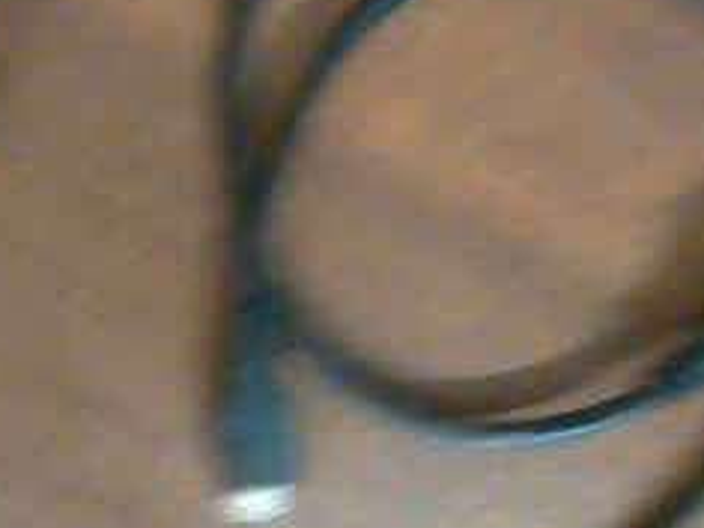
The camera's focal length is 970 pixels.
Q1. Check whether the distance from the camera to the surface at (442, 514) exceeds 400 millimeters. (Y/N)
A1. N

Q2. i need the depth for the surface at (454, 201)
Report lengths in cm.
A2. 19.7 centimeters

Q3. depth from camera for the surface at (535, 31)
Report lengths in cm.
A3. 19.6 centimeters

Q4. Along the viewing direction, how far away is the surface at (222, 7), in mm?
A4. 186 millimeters

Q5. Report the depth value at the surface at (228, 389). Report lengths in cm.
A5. 19.3 centimeters

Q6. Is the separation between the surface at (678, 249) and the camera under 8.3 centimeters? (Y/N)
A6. N

